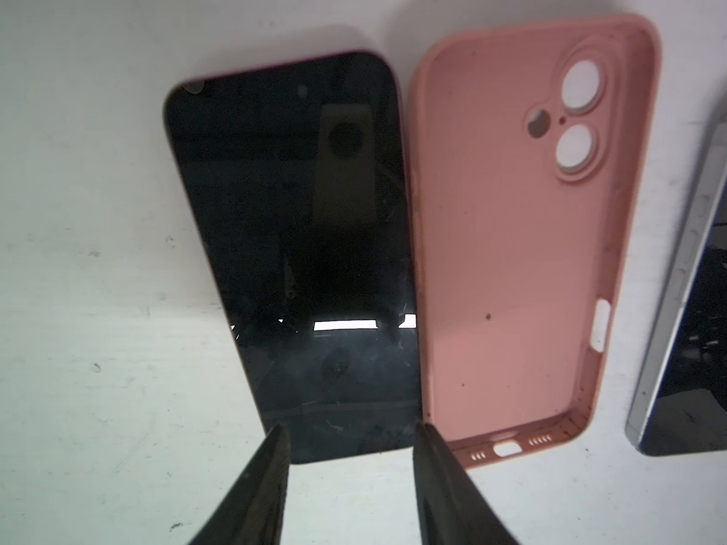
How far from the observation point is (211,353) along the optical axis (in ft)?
0.42

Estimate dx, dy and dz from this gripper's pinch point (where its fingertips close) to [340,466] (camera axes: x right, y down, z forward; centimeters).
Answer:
(-0.9, 4.2, 5.8)

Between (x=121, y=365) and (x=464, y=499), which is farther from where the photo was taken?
(x=121, y=365)

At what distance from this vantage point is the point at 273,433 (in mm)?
89

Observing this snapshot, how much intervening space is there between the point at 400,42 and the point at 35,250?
0.480 ft

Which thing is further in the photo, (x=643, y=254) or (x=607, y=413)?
(x=607, y=413)

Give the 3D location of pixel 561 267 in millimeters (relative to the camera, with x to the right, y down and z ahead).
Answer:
(77, -2, 122)

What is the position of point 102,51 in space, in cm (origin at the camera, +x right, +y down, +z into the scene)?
(-8.0, -6.3, 9.1)

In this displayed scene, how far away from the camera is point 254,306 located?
116 millimetres

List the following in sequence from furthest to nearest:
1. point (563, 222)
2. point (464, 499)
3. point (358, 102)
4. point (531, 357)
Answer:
1. point (531, 357)
2. point (563, 222)
3. point (358, 102)
4. point (464, 499)

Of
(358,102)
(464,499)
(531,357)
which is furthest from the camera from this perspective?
(531,357)

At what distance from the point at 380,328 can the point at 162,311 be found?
87mm

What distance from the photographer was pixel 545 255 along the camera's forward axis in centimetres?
12.0

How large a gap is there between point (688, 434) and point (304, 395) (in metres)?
0.18

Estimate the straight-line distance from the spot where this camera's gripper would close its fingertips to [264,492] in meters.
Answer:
0.03

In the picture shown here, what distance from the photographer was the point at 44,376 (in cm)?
12.8

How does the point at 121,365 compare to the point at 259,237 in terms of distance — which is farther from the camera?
the point at 121,365

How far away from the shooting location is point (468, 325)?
0.423ft

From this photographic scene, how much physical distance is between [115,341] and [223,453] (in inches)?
2.74

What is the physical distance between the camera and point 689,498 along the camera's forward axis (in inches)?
6.86

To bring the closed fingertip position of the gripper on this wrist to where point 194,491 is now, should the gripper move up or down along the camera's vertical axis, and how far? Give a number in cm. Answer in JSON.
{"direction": "down", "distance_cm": 5.6}

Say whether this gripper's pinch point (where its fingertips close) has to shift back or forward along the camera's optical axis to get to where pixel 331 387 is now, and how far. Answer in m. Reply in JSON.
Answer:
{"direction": "forward", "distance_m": 0.035}

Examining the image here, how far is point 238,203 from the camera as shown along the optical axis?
104 millimetres

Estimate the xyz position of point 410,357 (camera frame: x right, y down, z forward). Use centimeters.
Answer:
(1.9, 3.3, 12.7)

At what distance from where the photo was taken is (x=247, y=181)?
0.334ft

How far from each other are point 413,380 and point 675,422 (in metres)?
0.13

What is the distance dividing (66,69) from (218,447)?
0.15m
